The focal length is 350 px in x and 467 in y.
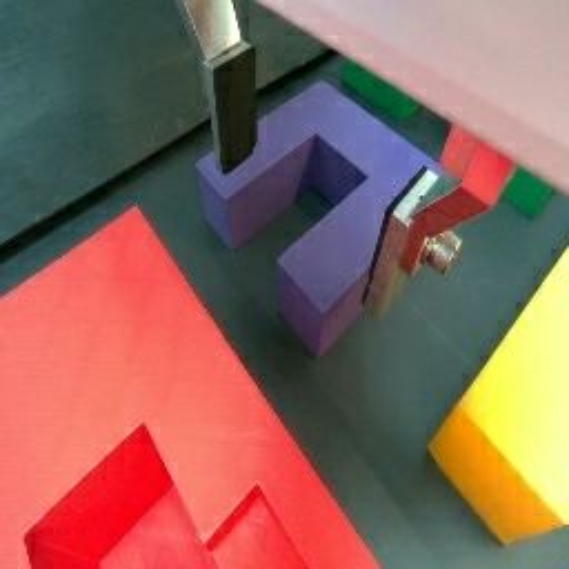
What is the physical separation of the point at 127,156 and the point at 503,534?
244mm

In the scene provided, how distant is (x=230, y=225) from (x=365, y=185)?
0.073 meters

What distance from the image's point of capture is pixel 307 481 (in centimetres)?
9.2

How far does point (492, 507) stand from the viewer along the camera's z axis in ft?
0.414

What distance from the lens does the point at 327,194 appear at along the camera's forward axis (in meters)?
0.217

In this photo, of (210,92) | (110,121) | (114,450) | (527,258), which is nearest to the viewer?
(114,450)

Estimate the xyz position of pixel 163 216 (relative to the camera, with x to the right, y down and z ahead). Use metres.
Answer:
(-0.071, -0.033, 0.215)

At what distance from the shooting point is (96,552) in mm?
119

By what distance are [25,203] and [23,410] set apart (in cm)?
13.7

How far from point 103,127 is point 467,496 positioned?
0.243 m

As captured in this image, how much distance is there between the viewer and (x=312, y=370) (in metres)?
0.166

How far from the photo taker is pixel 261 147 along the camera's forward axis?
0.643 ft

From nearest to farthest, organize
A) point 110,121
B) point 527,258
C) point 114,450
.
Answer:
point 114,450 → point 527,258 → point 110,121

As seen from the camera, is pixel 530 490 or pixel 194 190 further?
pixel 194 190

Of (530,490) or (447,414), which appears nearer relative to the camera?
(530,490)

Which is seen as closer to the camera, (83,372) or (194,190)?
(83,372)

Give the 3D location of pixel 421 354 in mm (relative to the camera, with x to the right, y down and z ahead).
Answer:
(70, 25, 169)

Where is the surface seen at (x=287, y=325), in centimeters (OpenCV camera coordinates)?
(0.5, 1.5, 17.7)

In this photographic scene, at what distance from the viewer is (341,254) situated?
0.522 feet

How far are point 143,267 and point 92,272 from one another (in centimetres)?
1.8

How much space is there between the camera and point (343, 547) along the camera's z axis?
0.277ft

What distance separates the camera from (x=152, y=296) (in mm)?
120

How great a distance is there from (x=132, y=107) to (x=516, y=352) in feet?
0.759
